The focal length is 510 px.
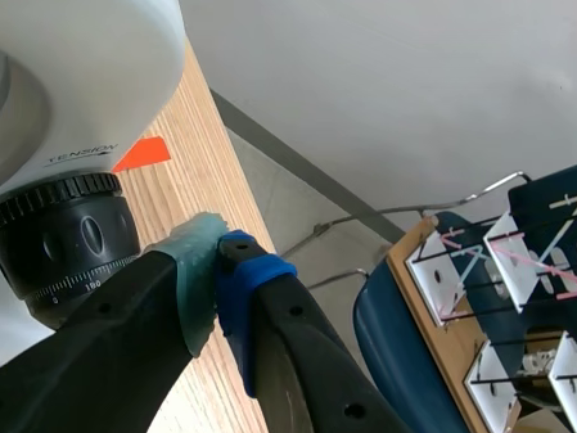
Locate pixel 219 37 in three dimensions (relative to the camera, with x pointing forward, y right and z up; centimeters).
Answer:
(115.7, -16.0, 40.7)

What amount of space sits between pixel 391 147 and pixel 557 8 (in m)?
0.505

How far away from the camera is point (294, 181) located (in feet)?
5.040

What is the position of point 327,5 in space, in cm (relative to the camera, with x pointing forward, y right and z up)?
(103.1, 7.6, 42.3)

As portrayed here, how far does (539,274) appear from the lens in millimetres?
1013

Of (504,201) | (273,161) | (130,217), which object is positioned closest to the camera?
(130,217)

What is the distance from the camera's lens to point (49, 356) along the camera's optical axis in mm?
72

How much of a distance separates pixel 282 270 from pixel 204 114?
1.142 feet

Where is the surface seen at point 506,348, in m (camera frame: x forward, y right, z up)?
(1.155, 0.498, -0.303)

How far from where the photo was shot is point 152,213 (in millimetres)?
372

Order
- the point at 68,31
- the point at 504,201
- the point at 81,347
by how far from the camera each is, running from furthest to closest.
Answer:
the point at 504,201 > the point at 68,31 > the point at 81,347

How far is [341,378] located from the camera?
0.239ft

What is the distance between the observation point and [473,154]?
1.282 m

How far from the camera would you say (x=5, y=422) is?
0.058 m

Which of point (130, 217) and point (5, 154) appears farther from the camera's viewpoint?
point (130, 217)

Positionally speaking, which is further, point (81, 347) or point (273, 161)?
point (273, 161)

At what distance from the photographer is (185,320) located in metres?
0.113

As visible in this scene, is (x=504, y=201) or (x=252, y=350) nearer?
(x=252, y=350)

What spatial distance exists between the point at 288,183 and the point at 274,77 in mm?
370

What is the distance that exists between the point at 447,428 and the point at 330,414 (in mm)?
1066

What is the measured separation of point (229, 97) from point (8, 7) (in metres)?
1.269

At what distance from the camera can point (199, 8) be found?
1094 mm

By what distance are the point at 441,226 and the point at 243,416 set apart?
2.792 feet
